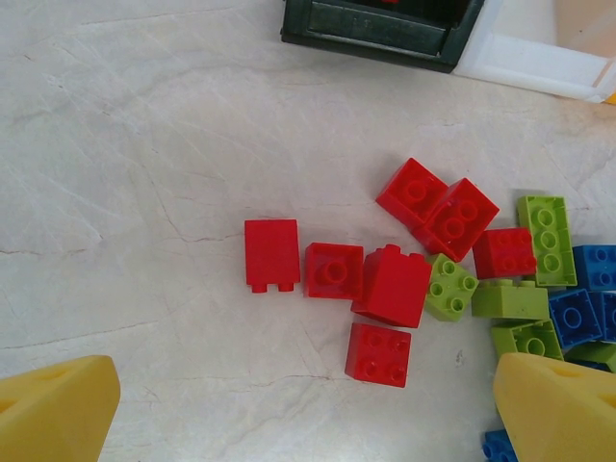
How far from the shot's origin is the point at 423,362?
0.241 meters

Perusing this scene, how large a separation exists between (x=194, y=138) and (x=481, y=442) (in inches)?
10.54

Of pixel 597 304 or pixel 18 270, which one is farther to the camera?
pixel 597 304

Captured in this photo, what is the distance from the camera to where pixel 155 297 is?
221mm

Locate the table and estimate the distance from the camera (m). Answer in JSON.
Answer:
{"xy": [145, 145], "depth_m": 0.238}

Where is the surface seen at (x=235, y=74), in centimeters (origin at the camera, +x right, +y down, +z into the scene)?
(-4.6, -10.8, 25.9)

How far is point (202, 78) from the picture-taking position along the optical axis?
0.833 feet

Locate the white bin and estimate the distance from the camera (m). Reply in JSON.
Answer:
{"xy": [540, 68], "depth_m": 0.259}

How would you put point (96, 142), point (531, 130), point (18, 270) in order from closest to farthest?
point (18, 270)
point (96, 142)
point (531, 130)

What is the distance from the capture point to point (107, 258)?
0.726 feet

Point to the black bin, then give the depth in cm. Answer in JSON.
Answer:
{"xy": [375, 35], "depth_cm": 24.3}

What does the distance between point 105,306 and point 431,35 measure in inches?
10.34

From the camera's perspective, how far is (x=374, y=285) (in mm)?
214

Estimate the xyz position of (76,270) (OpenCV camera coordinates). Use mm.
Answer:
(-131, 22, 217)

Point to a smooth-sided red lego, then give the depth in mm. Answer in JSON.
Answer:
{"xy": [271, 252], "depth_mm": 223}

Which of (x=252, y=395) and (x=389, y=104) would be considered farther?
(x=389, y=104)

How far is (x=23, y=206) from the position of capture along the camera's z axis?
0.219 m

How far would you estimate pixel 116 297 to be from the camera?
0.218 metres

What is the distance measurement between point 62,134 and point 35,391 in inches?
8.19

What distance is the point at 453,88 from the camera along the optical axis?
0.288 m

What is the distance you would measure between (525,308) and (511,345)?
0.081 feet
